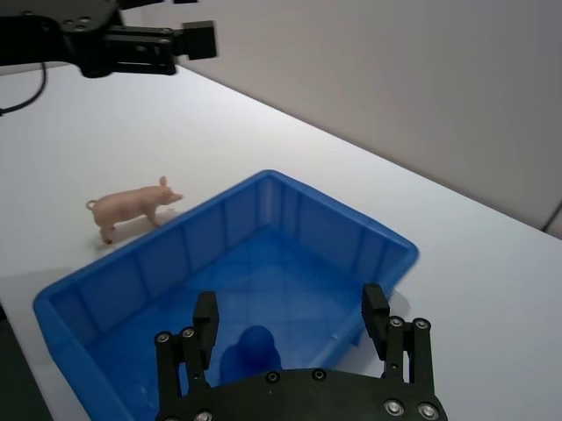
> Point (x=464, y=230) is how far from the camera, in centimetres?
Point (x=464, y=230) sits about 42.0 centimetres away.
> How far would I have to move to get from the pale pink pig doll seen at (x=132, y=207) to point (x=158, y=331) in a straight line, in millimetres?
roughly 137 millimetres
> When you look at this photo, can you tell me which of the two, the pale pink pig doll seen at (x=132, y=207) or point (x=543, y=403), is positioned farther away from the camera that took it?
It would be the pale pink pig doll seen at (x=132, y=207).
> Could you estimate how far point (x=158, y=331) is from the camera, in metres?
That's 0.289 metres.
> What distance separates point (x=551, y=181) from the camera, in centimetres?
That's 40.5 centimetres.
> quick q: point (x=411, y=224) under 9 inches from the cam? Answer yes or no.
no
